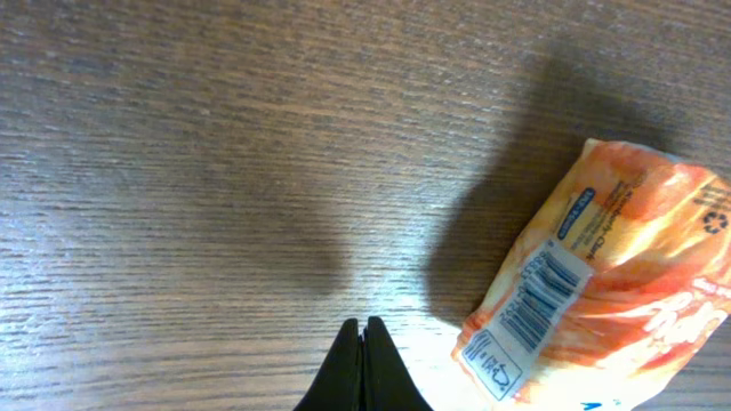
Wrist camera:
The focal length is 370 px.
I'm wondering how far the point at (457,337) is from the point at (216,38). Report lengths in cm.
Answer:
10.3
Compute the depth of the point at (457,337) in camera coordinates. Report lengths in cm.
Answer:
11.3
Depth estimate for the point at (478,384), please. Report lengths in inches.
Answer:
4.0
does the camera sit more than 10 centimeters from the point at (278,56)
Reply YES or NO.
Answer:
NO
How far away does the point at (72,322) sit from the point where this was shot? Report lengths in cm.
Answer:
9.6
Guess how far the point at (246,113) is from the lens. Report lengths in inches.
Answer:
3.4
